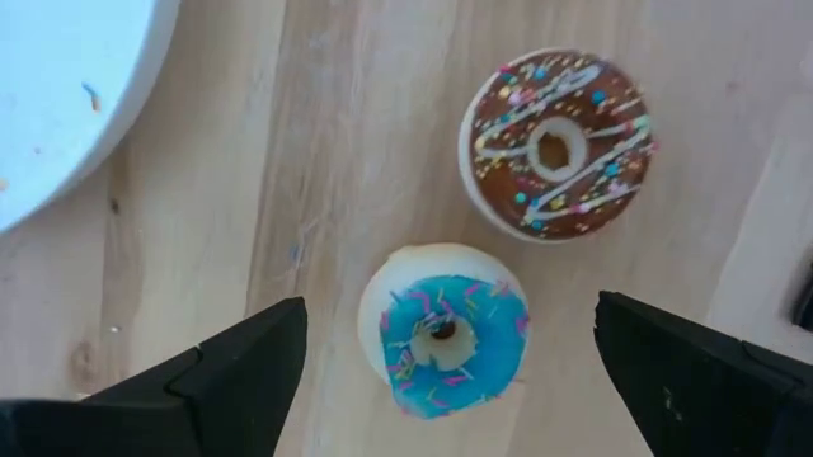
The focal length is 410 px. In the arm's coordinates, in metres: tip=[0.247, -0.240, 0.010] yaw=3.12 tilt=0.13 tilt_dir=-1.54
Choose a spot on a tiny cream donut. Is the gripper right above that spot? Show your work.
Tiny cream donut: pixel (445, 329)
Where the gripper would land: (447, 304)
Offset right in the image ≈ 0.000 m
Offset up in the image ≈ -0.007 m
Image right, in the arm's axes = (cos(yaw), sin(yaw)) = (cos(3.12), sin(3.12)) = (-1.000, 0.022)
Image up, in the arm's axes = (-sin(yaw), cos(yaw)) = (-0.022, -1.000)
Move = offset right × image right + offset up × image up = 0.000 × (-1.000, 0.022) + (-0.007) × (-0.022, -1.000) = (0.000, 0.007) m
New position = tip + move = (0.247, -0.240) + (0.000, 0.007) = (0.247, -0.233) m
Distance to move = √(0.000² + 0.007²) = 0.007 m
Lined up (within 0.02 m)? 0.007 < 0.02, so yes
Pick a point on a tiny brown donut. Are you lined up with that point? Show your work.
Tiny brown donut: pixel (557, 145)
Where the gripper would land: (447, 304)
Offset right in the image ≈ 0.027 m
Offset up in the image ≈ 0.042 m
Image right, in the arm's axes = (cos(yaw), sin(yaw)) = (cos(3.12), sin(3.12)) = (-1.000, 0.022)
Image up, in the arm's axes = (-sin(yaw), cos(yaw)) = (-0.022, -1.000)
Move = offset right × image right + offset up × image up = 0.027 × (-1.000, 0.022) + 0.042 × (-0.022, -1.000) = (-0.028, -0.041) m
New position = tip + move = (0.247, -0.240) + (-0.028, -0.041) = (0.219, -0.281) m
Distance to move = √((-0.028)² + (-0.041)²) = 0.050 m
Lined up (within 0.02 m)? 0.050 ≥ 0.02, so no
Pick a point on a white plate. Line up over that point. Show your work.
White plate: pixel (80, 45)
Where the gripper would land: (447, 304)
Offset right in the image ≈ -0.098 m
Offset up in the image ≈ 0.069 m
Image right, in the arm's axes = (cos(yaw), sin(yaw)) = (cos(3.12), sin(3.12)) = (-1.000, 0.022)
Image up, in the arm's axes = (-sin(yaw), cos(yaw)) = (-0.022, -1.000)
Move = offset right × image right + offset up × image up = -0.098 × (-1.000, 0.022) + 0.069 × (-0.022, -1.000) = (0.096, -0.071) m
New position = tip + move = (0.247, -0.240) + (0.096, -0.071) = (0.343, -0.311) m
Distance to move = √(0.096² + (-0.071)²) = 0.119 m
Already lined up (within 0.02 m)? 0.119 ≥ 0.02, so no
